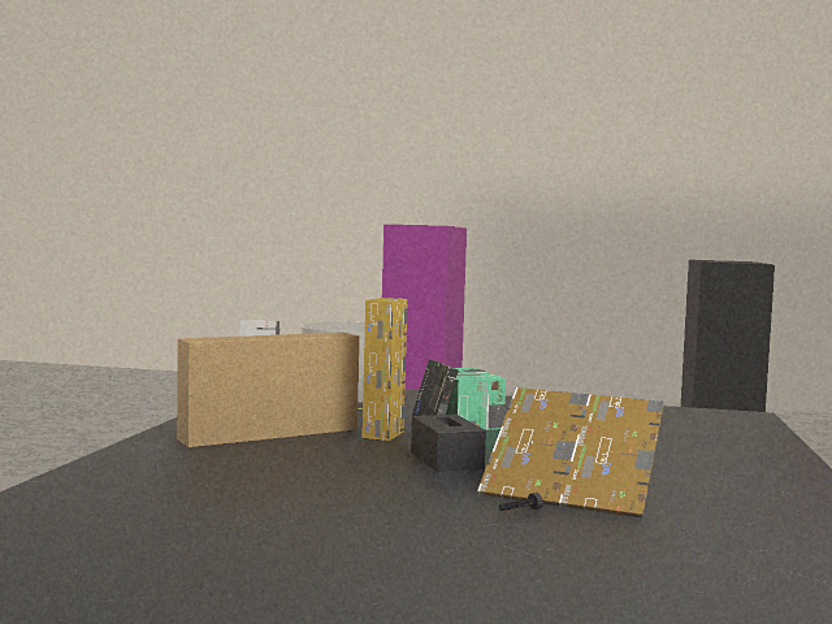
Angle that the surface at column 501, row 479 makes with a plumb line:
57°
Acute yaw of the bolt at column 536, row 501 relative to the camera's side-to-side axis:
35°
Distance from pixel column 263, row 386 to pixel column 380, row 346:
139 millimetres
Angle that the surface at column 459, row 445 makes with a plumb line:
0°
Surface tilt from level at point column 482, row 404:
90°
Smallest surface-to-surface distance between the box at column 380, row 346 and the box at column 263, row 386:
21 millimetres
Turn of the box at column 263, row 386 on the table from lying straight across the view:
32°
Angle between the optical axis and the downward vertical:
85°
